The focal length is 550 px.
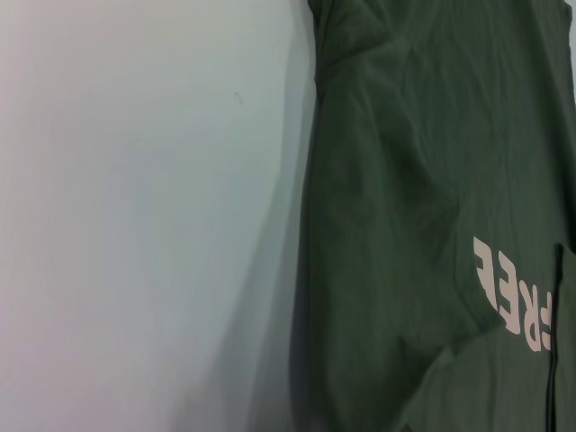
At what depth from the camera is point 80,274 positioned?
0.486 feet

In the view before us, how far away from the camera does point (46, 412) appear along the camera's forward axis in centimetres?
13.4

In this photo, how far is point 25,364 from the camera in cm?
13.3

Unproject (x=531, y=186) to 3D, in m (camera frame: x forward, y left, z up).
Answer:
(0.453, -0.204, 0.027)

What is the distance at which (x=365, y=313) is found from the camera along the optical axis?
0.702ft

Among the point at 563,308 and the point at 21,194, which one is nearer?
the point at 21,194

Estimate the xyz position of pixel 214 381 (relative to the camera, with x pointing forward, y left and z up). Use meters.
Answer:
(0.175, 0.021, -0.051)

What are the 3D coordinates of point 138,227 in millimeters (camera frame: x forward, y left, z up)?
(165, 43, -2)

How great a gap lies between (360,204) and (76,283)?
12.1 centimetres

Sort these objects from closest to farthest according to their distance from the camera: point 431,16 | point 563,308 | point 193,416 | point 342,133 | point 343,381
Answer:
point 193,416 < point 343,381 < point 342,133 < point 431,16 < point 563,308

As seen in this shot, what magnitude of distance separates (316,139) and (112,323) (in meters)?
0.128

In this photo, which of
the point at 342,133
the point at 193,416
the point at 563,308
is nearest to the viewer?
the point at 193,416

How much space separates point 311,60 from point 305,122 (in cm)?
3.4

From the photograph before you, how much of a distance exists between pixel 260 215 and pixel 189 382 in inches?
2.64

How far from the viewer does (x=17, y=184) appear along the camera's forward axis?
14.0 cm

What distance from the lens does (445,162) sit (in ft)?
1.120

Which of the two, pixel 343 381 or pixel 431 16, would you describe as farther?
pixel 431 16

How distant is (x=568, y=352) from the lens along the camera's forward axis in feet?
1.444

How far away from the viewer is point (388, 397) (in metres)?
0.217

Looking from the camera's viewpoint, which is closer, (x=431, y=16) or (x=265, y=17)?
(x=265, y=17)

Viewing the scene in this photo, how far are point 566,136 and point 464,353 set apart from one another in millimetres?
309

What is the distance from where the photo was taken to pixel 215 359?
17.6cm
